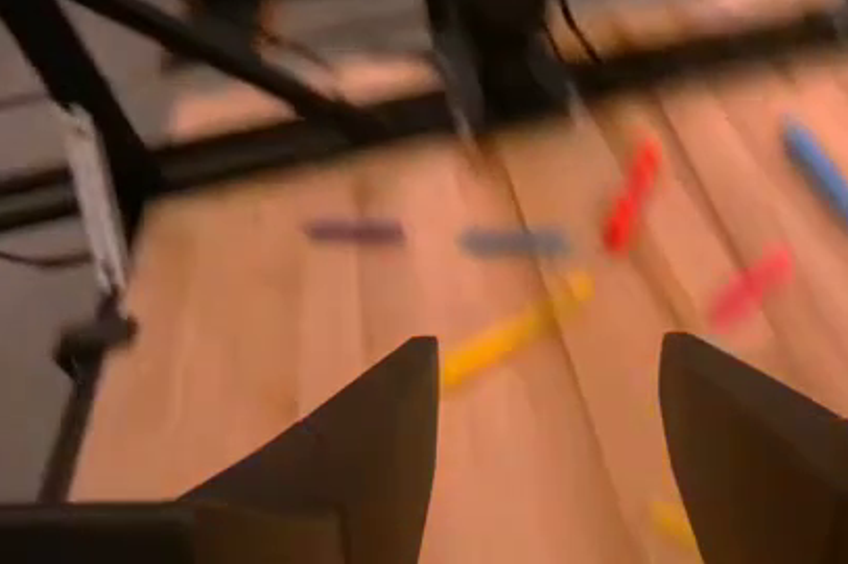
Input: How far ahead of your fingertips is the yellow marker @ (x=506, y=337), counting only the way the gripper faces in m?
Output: 0.319 meters
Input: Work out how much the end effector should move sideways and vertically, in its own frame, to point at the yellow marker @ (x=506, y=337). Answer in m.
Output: 0.001 meters to the right and 0.166 meters down
